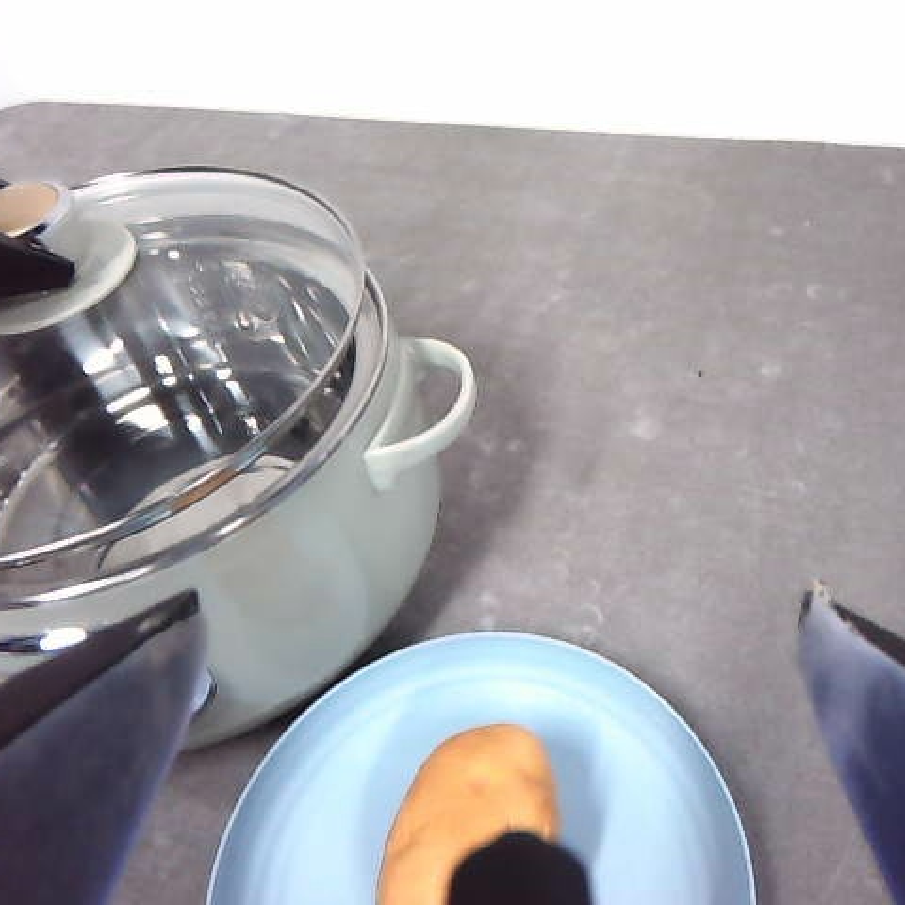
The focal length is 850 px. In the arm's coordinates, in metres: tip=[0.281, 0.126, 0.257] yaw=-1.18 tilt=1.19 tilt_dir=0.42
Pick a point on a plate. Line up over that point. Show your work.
Plate: at (641, 756)
Going straight down, the gripper lands: below the picture
Offset right in the picture: about 0.043 m
Offset up in the picture: about 0.094 m
Picture right, in the arm's axes = (cos(yaw), sin(yaw)) = (cos(-1.18), sin(-1.18)) = (0.381, -0.925)
Picture up, in the arm's axes = (-sin(yaw), cos(yaw)) = (0.925, 0.381)
Move = offset right * picture right + offset up * picture up = 0.043 * (0.381, -0.925) + 0.094 * (0.925, 0.381) = (0.103, -0.004) m
New position = tip + move = (0.281, 0.126) + (0.103, -0.004) = (0.384, 0.122) m
Length of the move = sqrt(0.103^2 + (-0.004)^2) = 0.103 m
Already lined up (within 0.02 m)? 0.103 >= 0.02, so no
